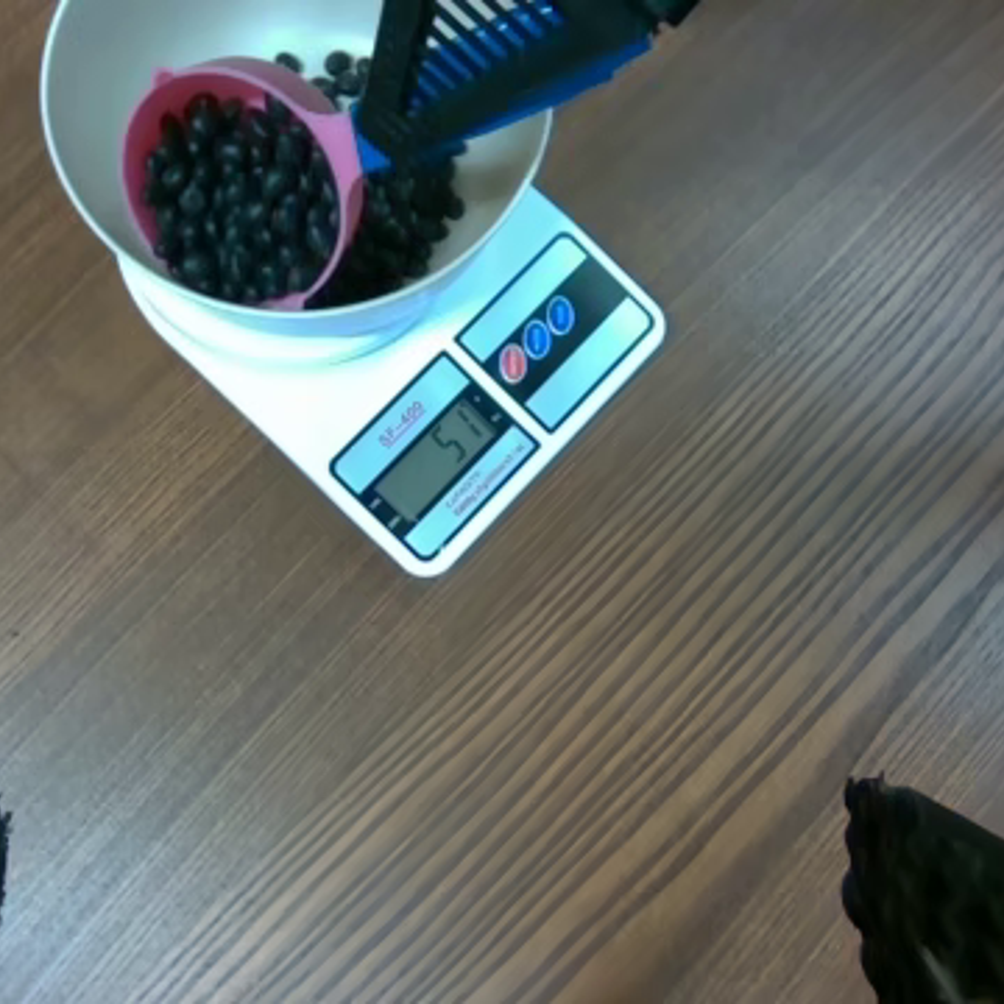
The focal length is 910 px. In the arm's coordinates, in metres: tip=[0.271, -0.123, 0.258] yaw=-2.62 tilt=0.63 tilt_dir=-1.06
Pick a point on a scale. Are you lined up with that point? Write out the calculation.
Scale: at (425, 419)
Going straight down, the gripper lands at: (434, 707)
Gap right in the picture ≈ -0.005 m
Gap up in the picture ≈ 0.112 m
Picture right, in the arm's axes = (cos(yaw), sin(yaw)) = (cos(-2.62), sin(-2.62)) = (-0.867, -0.498)
Picture up, in the arm's axes = (-sin(yaw), cos(yaw)) = (0.498, -0.867)
Move = gap right · picture right + gap up · picture up = -0.005 · (-0.867, -0.498) + 0.112 · (0.498, -0.867) = (0.060, -0.095) m
Goal = tip + move = (0.271, -0.123) + (0.060, -0.095) = (0.331, -0.218) m
Distance to move = √(0.060² + (-0.095)²) = 0.112 m
Lined up (within 0.02 m)? 0.112 ≥ 0.02, so no
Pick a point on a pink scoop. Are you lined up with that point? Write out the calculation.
Pink scoop: at (246, 79)
Going straight down, the gripper lands at: (434, 707)
Gap right in the picture ≈ -0.056 m
Gap up in the picture ≈ 0.179 m
Picture right, in the arm's axes = (cos(yaw), sin(yaw)) = (cos(-2.62), sin(-2.62)) = (-0.867, -0.498)
Picture up, in the arm's axes = (-sin(yaw), cos(yaw)) = (0.498, -0.867)
Move = gap right · picture right + gap up · picture up = -0.056 · (-0.867, -0.498) + 0.179 · (0.498, -0.867) = (0.138, -0.127) m
Goal = tip + move = (0.271, -0.123) + (0.138, -0.127) = (0.409, -0.250) m
Distance to move = √(0.138² + (-0.127)²) = 0.188 m
Lined up (within 0.02 m)? 0.188 ≥ 0.02, so no
